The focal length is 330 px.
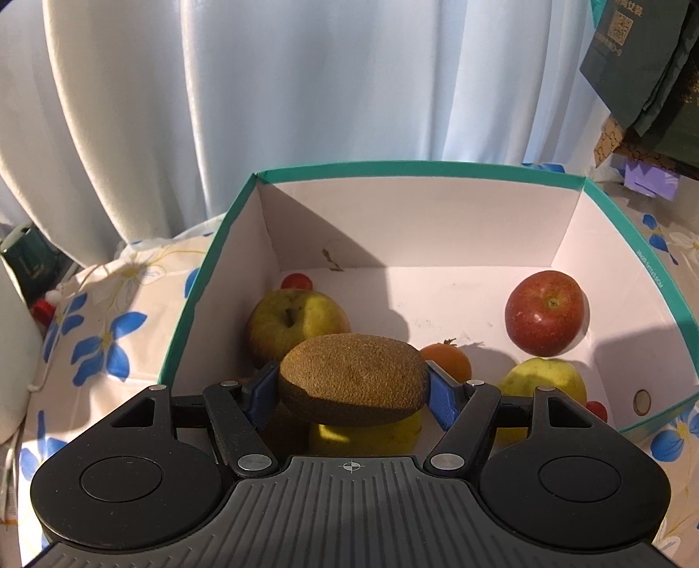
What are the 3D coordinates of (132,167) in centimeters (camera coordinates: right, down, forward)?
(-25.4, -14.1, 30.0)

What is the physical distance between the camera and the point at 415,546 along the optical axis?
0.04 m

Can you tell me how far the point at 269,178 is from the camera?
0.23m

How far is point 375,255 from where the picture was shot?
0.29 m

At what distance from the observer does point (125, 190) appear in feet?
1.01

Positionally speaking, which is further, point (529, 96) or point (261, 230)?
point (529, 96)

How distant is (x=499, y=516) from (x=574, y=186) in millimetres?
273

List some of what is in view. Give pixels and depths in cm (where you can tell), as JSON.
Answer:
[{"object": "kiwi", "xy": [354, 379], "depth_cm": 11.7}, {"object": "teal box", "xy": [646, 279]}]

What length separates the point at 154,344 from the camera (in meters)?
0.25

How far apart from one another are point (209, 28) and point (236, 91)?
0.08 metres

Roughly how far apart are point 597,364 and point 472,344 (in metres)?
0.12

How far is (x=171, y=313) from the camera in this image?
0.911 ft

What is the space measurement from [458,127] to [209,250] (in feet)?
1.30

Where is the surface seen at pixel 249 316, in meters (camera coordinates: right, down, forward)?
(-0.070, 0.019, 0.220)

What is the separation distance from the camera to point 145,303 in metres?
0.29

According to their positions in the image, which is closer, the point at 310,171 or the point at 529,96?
the point at 310,171

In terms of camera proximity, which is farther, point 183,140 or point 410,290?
point 183,140

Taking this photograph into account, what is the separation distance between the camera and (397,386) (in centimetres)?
11.7
